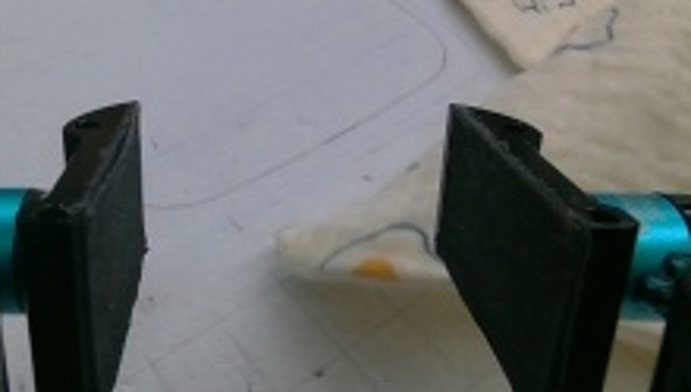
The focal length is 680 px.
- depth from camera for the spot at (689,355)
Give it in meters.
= 0.07
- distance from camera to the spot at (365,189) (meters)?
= 0.21
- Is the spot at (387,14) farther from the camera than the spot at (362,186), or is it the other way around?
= spot at (387,14)
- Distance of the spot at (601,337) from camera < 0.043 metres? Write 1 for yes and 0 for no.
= 0
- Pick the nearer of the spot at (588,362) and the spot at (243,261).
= spot at (588,362)
